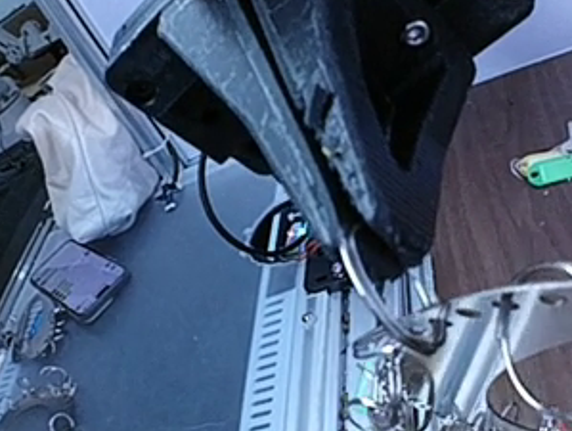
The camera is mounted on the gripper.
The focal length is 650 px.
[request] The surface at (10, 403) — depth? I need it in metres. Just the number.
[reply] 0.647
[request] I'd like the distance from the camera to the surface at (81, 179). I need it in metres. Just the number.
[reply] 0.740
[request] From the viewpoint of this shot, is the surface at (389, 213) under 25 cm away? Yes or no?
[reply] Yes
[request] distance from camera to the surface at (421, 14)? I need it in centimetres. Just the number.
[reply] 14.2
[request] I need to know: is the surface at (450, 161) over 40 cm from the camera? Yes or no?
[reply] Yes
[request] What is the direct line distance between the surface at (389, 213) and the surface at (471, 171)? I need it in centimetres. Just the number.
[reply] 47.4
